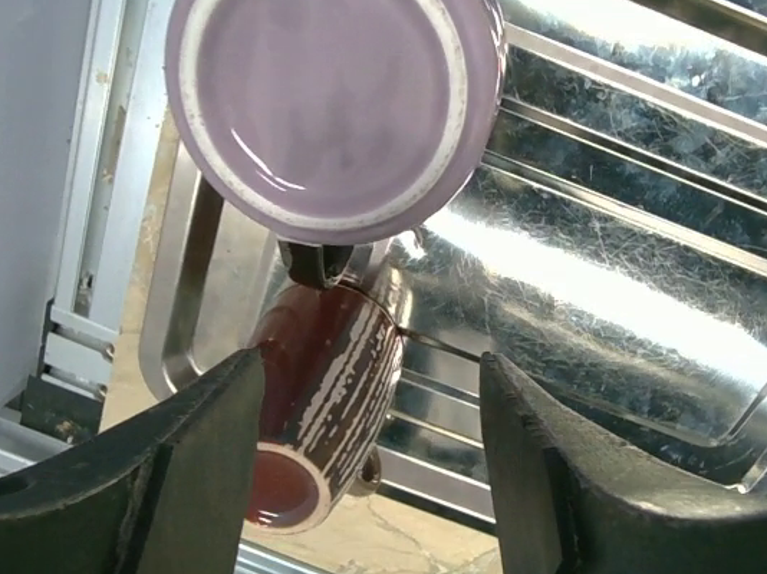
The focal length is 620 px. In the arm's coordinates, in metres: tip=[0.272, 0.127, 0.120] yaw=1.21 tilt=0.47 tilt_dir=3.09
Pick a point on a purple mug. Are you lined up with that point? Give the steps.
Purple mug: at (338, 66)
Spot straight below the gripper: (422, 222)
Gap right in the image ≈ -0.012 m
Gap up in the image ≈ 0.067 m
Image right, in the arm's axes = (cos(yaw), sin(yaw)) = (cos(1.21), sin(1.21)) = (0.353, 0.936)
Image up, in the arm's axes = (-sin(yaw), cos(yaw)) = (-0.936, 0.353)
Move = gap right · image right + gap up · image up = -0.012 · (0.353, 0.936) + 0.067 · (-0.936, 0.353) = (-0.067, 0.012) m
New position = tip + move = (0.272, 0.127) + (-0.067, 0.012) = (0.205, 0.139) m
Length of the move = √((-0.067)² + 0.012²) = 0.068 m
Lined up (within 0.02 m)? 0.068 ≥ 0.02, so no
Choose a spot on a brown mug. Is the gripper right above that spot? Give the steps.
Brown mug: at (318, 396)
Spot straight below the gripper: (422, 222)
Gap right in the image ≈ -0.027 m
Gap up in the image ≈ -0.042 m
Image right, in the arm's axes = (cos(yaw), sin(yaw)) = (cos(1.21), sin(1.21)) = (0.353, 0.936)
Image up, in the arm's axes = (-sin(yaw), cos(yaw)) = (-0.936, 0.353)
Move = gap right · image right + gap up · image up = -0.027 · (0.353, 0.936) + (-0.042) · (-0.936, 0.353) = (0.030, -0.040) m
New position = tip + move = (0.272, 0.127) + (0.030, -0.040) = (0.302, 0.087) m
Length of the move = √(0.030² + (-0.040)²) = 0.050 m
Lined up (within 0.02 m)? 0.050 ≥ 0.02, so no
